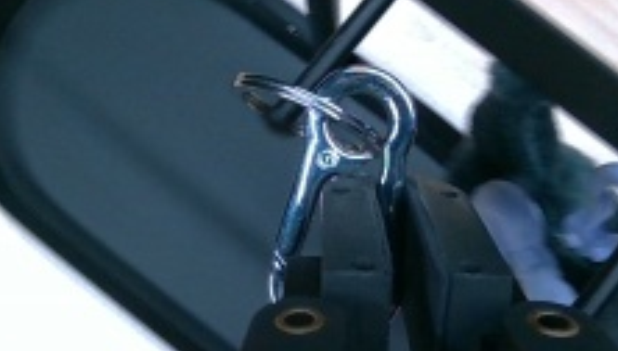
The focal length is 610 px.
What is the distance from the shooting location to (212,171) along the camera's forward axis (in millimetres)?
302

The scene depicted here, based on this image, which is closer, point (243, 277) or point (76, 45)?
point (243, 277)

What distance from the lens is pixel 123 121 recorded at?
308 mm

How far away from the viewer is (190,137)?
30.4cm

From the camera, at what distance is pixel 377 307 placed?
7.9 centimetres

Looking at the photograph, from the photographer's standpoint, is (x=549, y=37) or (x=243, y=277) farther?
(x=243, y=277)

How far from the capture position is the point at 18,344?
297 millimetres

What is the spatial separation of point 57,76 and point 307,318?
278 millimetres

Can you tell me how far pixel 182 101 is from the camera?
12.10 inches

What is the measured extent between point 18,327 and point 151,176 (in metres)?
0.10

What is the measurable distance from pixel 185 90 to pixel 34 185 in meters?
0.09

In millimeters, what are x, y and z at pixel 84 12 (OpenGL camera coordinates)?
(-113, 82, -317)

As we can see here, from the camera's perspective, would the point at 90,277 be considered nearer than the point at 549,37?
No

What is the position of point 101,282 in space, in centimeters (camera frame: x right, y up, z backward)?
(-10.0, -5.2, -29.7)

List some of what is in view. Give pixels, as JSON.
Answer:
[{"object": "peg", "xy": [363, 12]}, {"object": "silver clasp", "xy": [327, 171]}, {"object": "dark fuzzy charm", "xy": [530, 137]}]

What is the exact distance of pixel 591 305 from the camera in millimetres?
89

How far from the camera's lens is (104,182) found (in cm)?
30.4

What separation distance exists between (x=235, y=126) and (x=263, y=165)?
24 mm
